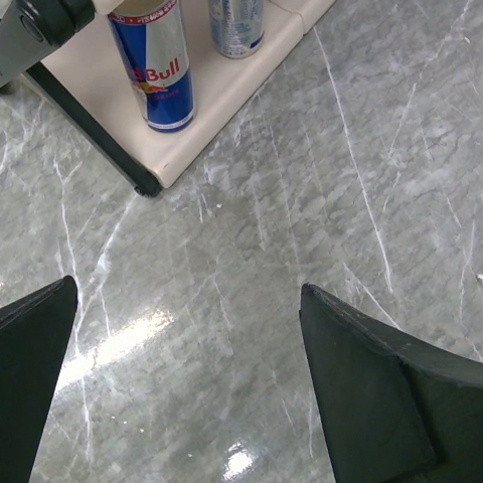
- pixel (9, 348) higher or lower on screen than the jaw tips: lower
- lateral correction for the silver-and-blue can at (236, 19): right
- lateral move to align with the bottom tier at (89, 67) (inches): left: 4
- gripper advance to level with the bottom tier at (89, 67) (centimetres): 31
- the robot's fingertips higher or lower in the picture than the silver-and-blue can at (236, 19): lower
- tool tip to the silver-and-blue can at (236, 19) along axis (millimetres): 299
